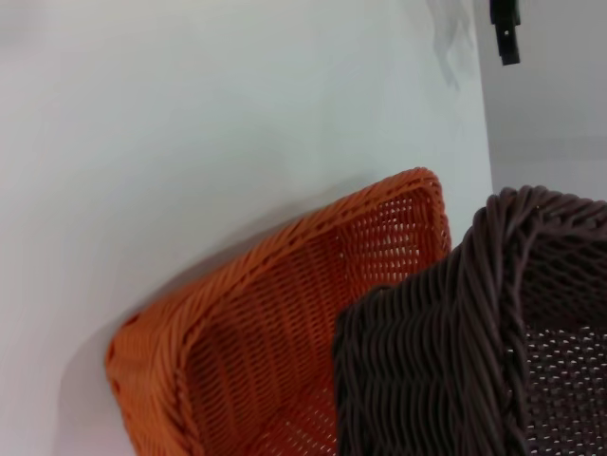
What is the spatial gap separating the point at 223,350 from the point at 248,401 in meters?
0.047

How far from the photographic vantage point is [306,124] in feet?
1.513

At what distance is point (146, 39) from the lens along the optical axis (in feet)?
1.117

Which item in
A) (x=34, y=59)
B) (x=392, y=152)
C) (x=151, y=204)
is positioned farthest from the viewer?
(x=392, y=152)

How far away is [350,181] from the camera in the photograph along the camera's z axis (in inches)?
20.22

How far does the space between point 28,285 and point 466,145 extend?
0.538m

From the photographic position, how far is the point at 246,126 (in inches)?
16.07

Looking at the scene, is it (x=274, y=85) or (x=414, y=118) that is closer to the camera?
(x=274, y=85)

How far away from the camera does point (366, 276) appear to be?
19.19 inches

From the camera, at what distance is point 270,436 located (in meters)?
0.422

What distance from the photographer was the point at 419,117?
1.986 ft

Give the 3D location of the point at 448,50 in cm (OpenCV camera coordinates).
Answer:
(15.4, -19.9, 64.5)

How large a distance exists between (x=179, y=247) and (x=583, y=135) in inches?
29.78

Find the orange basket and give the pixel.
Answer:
(285,313)

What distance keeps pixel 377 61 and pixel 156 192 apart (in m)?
0.275

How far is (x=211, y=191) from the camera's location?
0.387m

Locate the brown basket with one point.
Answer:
(455, 351)

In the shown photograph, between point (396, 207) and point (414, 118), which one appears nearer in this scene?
point (396, 207)

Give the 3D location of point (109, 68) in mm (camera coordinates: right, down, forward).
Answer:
(-112, -90, 323)
